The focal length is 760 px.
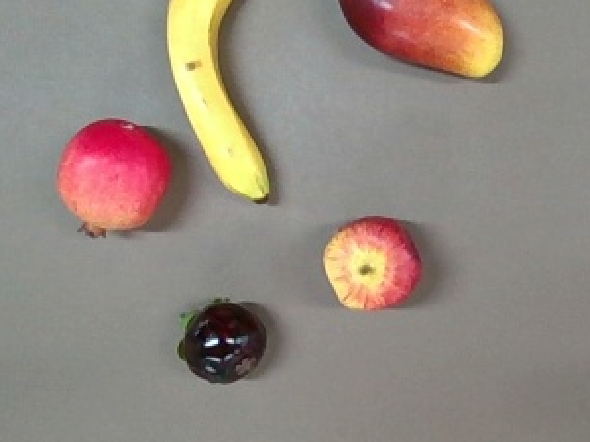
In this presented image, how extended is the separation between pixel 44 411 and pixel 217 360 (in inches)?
6.97

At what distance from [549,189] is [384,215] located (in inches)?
4.97

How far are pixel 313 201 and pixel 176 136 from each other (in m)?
0.12

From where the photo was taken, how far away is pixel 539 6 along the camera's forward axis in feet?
1.79

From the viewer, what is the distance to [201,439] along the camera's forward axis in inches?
24.52

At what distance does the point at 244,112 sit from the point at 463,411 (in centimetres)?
28.5

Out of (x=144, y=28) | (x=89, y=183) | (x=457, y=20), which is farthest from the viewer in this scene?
(x=144, y=28)

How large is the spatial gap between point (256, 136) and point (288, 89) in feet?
0.14

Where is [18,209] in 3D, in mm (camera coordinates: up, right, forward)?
(7, -211, 641)

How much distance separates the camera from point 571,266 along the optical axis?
1.809 ft

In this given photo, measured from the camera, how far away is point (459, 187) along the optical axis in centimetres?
56.7

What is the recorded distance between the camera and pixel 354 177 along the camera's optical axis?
0.58 metres

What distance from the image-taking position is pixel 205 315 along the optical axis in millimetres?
578

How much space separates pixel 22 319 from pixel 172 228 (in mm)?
144

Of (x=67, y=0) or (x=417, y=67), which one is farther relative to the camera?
(x=67, y=0)

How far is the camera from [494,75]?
55.6 cm

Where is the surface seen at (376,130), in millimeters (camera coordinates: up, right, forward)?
(68, 63, 578)

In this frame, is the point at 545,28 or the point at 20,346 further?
the point at 20,346

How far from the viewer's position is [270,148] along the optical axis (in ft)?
1.96

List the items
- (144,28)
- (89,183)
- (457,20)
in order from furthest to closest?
(144,28), (89,183), (457,20)

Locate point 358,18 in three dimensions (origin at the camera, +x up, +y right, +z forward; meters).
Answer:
(0.138, 0.045, 0.530)

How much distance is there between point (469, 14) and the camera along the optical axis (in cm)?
51.5
